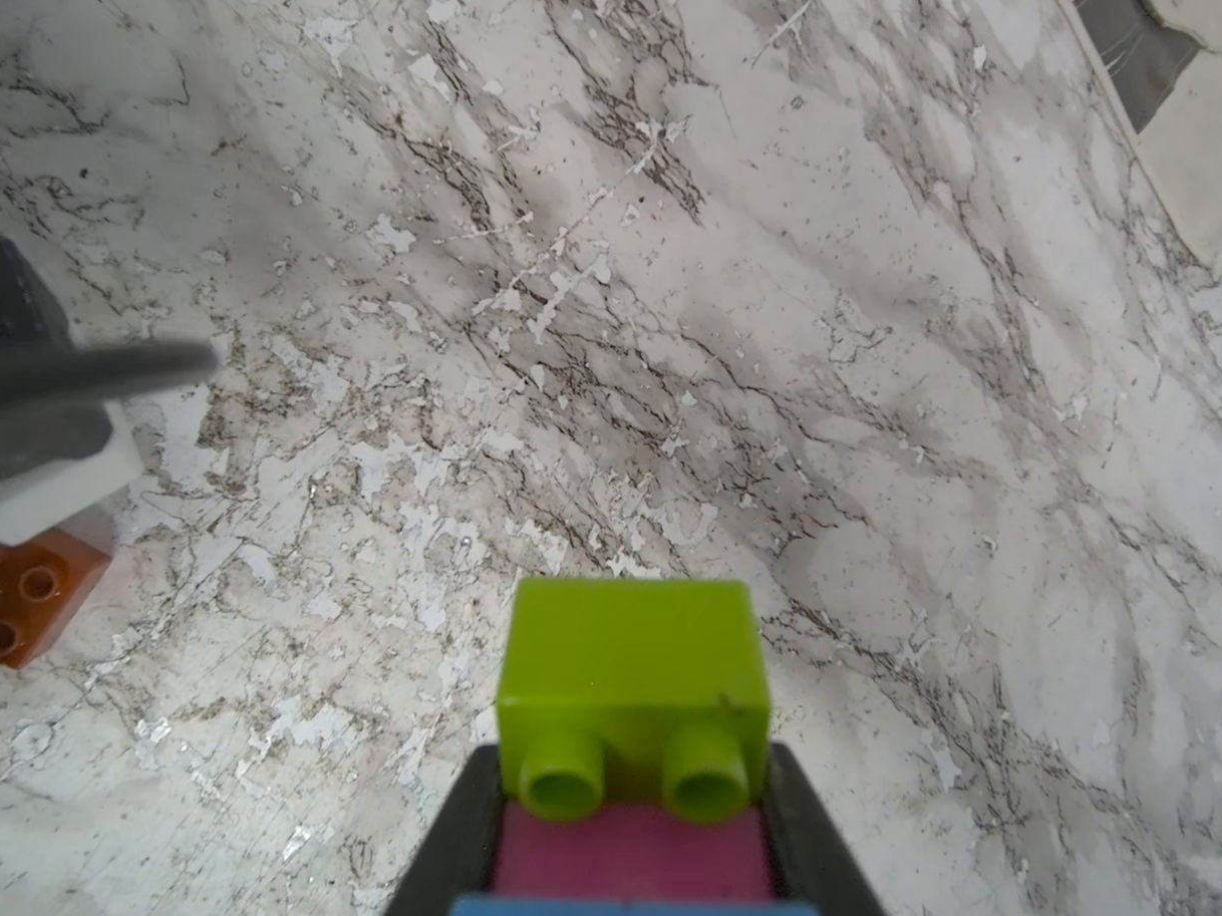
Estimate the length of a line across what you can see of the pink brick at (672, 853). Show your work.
Actual span ≈ 2.9 cm
Edges: (497, 850), (770, 855)
Apparent span = sqrt((770 - 497)^2 + (855 - 850)^2) = 273 px
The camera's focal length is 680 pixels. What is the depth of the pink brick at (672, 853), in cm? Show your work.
Distance = focal length * actual span / apparent span = 680 * 2.9 / 273 = 7.2 cm
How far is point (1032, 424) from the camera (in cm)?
35.3
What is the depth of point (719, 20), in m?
0.296
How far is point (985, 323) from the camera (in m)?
0.343
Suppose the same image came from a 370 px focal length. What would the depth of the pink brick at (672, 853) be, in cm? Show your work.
Distance = focal length * actual span / apparent span = 370 * 2.9 / 273 = 3.9 cm
